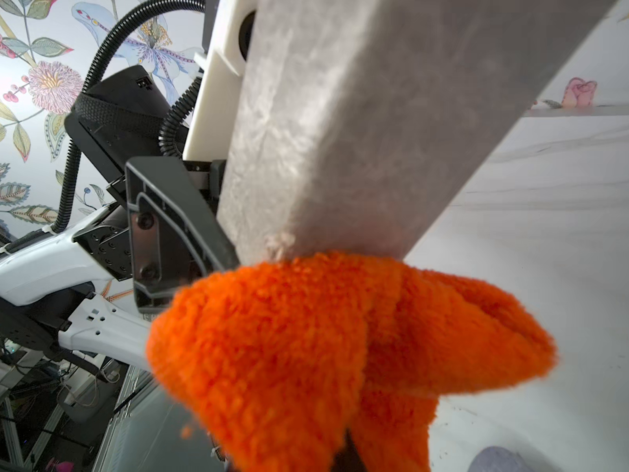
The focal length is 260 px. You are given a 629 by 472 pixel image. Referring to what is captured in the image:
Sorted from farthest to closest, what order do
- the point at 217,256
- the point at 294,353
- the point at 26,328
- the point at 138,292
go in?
the point at 26,328
the point at 138,292
the point at 217,256
the point at 294,353

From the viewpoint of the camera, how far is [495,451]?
0.935ft

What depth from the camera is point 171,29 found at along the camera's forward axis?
0.512 meters

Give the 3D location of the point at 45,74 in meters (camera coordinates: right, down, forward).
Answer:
(-0.532, -0.296, 0.464)

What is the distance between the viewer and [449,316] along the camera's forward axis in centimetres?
6.9

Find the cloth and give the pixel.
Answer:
(332,348)

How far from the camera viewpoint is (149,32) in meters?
0.501

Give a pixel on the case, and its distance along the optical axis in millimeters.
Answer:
(352,122), 45 millimeters

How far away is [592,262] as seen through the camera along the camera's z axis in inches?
13.59

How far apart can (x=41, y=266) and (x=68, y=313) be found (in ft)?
0.349

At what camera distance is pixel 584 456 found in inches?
10.10

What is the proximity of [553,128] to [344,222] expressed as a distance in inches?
25.38

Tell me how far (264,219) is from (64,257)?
0.949ft

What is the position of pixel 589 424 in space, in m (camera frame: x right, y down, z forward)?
(0.245, 0.158, 0.266)

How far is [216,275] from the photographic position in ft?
0.197

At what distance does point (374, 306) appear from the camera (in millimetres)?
62

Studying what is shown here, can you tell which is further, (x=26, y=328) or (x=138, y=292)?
(x=26, y=328)

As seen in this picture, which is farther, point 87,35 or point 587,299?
point 87,35

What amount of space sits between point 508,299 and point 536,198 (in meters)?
0.469
